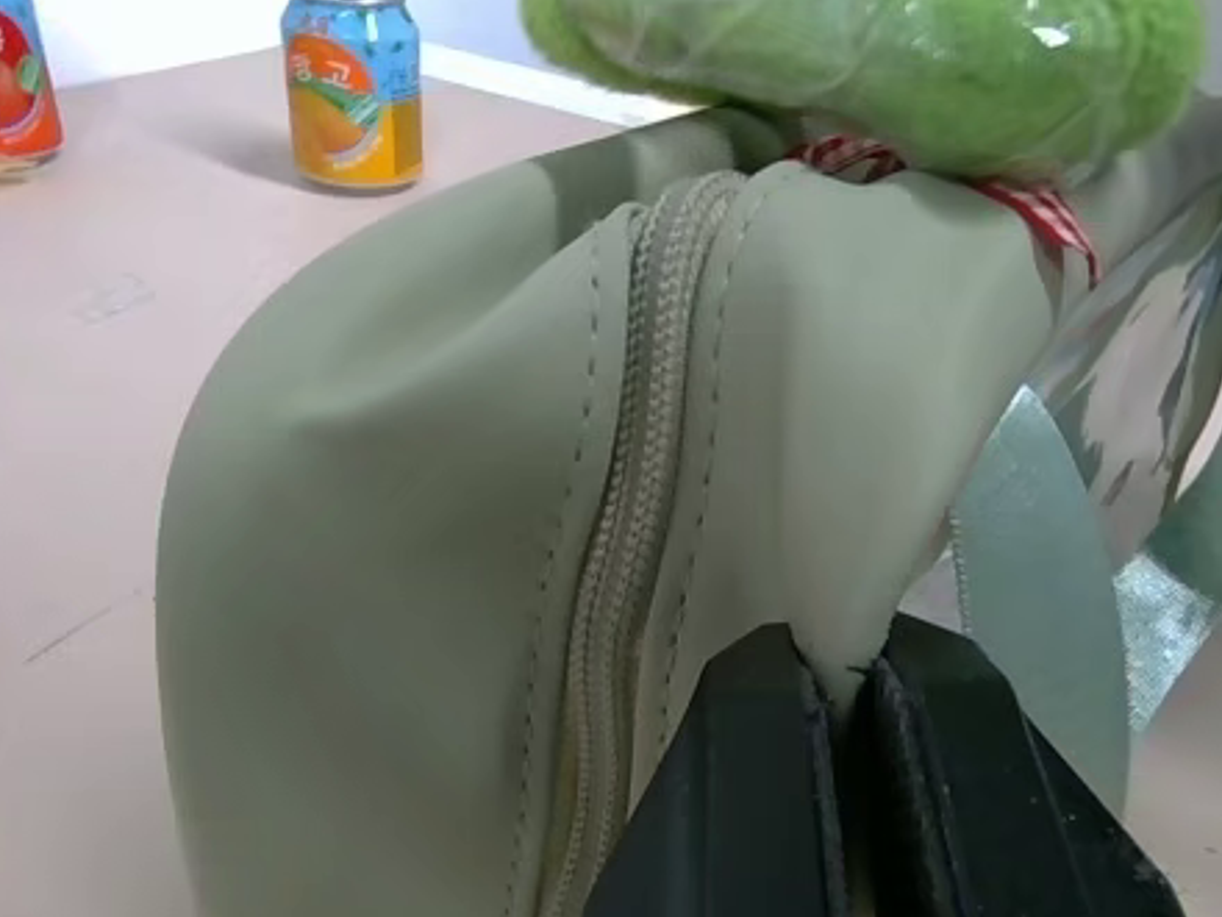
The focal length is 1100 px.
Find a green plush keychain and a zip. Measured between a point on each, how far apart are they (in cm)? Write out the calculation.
Green plush keychain: at (1031, 65), depth ≈ 10.4 cm
Zip: at (673, 234), depth ≈ 10.2 cm
Gap across the image ≈ 3.8 cm
Depth gap = 10.4 − 10.2 = 0.2 cm
Distance = √(gap across the image² + depth gap²) = √(3.8² + 0.2²) = 3.8 cm
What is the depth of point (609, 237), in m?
0.104
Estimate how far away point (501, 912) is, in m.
0.123
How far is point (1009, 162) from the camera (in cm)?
11.0
